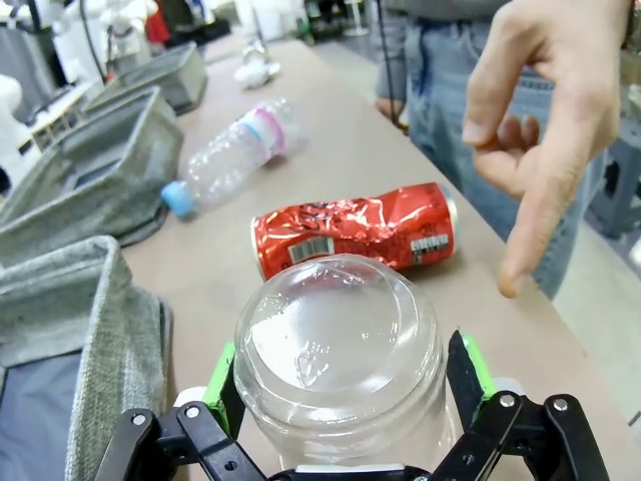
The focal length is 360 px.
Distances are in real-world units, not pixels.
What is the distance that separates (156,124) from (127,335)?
318 mm

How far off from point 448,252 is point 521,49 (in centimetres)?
12.7

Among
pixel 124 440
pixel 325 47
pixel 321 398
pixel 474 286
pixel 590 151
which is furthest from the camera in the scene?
pixel 325 47

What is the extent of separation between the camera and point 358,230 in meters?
0.218

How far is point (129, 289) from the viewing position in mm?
222

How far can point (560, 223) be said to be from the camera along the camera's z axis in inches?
15.85

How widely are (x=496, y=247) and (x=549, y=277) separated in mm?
314

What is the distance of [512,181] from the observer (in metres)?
0.155

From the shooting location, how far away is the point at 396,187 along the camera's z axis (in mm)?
312

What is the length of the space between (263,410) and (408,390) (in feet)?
0.145

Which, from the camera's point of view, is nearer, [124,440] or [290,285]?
[124,440]

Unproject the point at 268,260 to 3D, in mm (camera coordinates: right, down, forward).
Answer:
(-30, 7, 220)

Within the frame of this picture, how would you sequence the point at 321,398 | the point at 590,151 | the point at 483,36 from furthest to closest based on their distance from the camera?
the point at 483,36
the point at 590,151
the point at 321,398

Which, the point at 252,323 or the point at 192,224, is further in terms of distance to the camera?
the point at 192,224

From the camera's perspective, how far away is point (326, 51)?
4297mm

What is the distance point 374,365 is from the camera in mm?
105

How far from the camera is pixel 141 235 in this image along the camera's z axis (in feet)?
1.102

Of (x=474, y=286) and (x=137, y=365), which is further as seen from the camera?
(x=474, y=286)

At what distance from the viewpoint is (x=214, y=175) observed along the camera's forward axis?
346 millimetres

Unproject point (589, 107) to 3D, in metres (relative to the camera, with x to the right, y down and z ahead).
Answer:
(0.108, -0.056, 0.110)

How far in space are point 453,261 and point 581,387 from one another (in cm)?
12.1

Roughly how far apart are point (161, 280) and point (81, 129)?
394mm

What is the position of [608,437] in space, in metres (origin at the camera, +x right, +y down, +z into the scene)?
(0.151, 0.098, 0.128)
